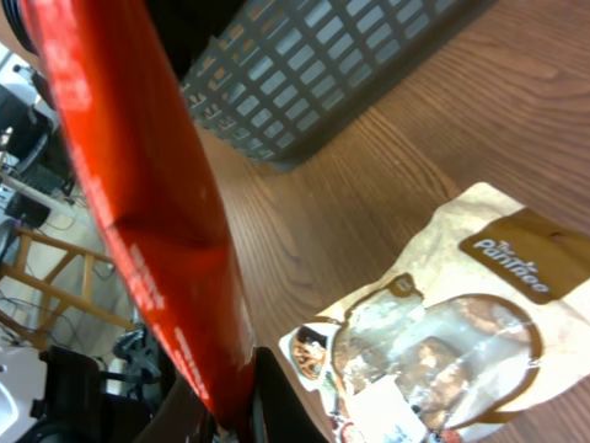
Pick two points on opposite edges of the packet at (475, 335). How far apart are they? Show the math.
Actual size: about 14.1 cm
Endpoints: (413, 237), (523, 411)
Size in the image = sqrt((523 - 413)^2 + (411 - 237)^2) = 206 px
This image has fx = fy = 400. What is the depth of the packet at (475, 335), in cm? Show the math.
Depth = focal length * actual size / size in the image = 400 * 14.1 / 206 = 27.4 cm
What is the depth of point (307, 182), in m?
0.480
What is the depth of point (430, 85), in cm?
42.6
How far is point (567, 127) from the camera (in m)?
0.311
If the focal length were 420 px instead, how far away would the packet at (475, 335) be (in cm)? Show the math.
Depth = focal length * actual size / size in the image = 420 * 14.1 / 206 = 28.7 cm
